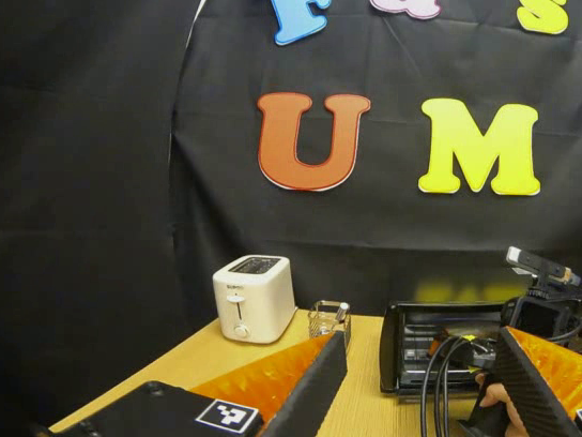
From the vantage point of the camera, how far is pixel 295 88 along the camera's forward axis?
859mm

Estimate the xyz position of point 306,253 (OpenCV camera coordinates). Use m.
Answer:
(0.037, 0.100, 0.876)

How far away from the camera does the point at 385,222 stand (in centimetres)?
82.5

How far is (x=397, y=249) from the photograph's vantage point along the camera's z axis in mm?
818

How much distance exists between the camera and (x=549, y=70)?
0.673 m

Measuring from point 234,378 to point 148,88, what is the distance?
857mm

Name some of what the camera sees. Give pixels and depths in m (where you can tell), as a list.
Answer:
- white toaster [253, 298]: 0.598 m
- small glass [326, 318]

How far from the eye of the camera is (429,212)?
0.794m

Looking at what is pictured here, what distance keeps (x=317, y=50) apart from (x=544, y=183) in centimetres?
74.7

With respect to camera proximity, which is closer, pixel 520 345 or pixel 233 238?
pixel 520 345

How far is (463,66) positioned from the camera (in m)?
0.744

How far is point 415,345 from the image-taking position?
524 millimetres

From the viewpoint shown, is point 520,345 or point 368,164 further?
point 368,164

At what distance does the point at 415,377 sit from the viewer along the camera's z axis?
438mm

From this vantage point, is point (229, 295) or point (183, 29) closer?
point (229, 295)

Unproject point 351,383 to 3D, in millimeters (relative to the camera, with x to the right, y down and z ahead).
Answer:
(71, 305, 496)

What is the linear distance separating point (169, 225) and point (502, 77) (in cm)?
102.2

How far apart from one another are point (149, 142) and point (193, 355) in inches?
22.00
